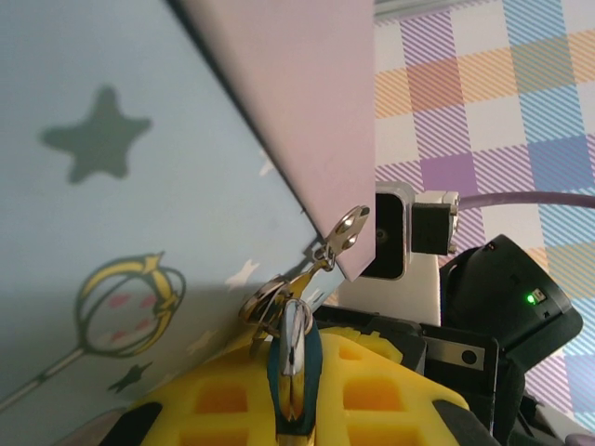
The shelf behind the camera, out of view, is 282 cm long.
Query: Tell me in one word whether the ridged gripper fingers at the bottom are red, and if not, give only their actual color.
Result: Yellow
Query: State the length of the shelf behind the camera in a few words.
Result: 282 cm
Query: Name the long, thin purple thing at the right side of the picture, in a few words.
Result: A purple cable
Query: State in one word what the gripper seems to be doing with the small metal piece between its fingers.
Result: Grasping
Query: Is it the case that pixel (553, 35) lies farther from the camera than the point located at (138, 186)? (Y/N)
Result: Y
